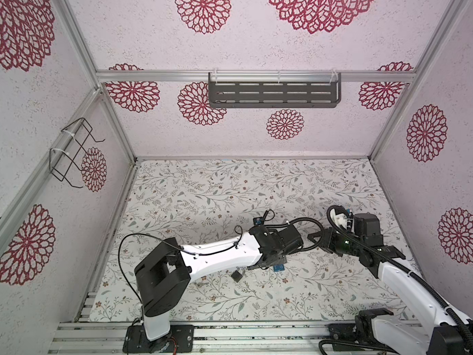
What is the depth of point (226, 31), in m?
0.843
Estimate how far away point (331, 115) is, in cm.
110.5
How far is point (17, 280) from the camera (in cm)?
63.7
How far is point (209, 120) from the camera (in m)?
1.124
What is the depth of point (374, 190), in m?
1.122
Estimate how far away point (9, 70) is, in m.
0.610
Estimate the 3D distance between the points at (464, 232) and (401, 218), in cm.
29.8
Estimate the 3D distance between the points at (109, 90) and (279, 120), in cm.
70.7
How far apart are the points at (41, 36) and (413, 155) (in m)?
1.309
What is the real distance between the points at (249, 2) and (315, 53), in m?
0.283
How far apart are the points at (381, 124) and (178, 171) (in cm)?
95.0
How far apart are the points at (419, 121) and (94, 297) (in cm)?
132.9
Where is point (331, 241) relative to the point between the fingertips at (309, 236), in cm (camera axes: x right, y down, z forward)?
3.9, -0.7, -10.1
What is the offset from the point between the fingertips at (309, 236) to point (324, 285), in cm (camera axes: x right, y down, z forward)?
5.5, 16.8, 1.7
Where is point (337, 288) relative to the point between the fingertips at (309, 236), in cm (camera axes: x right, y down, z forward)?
9.8, 17.6, 1.5
